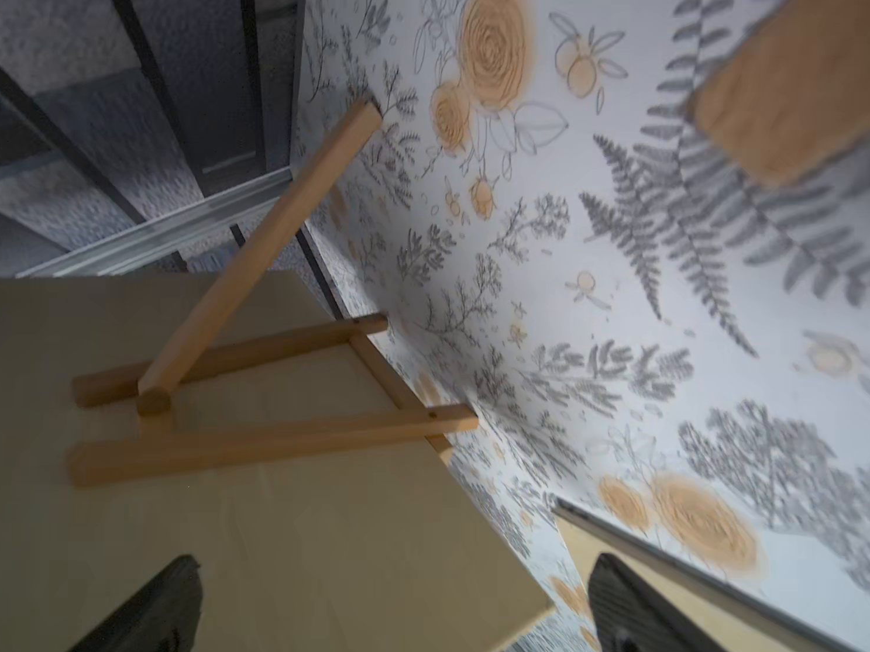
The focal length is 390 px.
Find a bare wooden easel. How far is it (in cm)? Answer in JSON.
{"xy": [165, 453], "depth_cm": 24.0}
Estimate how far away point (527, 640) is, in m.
0.503
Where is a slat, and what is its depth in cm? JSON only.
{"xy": [114, 460], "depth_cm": 23.2}
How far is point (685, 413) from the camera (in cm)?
14.5
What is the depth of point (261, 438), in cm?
25.6
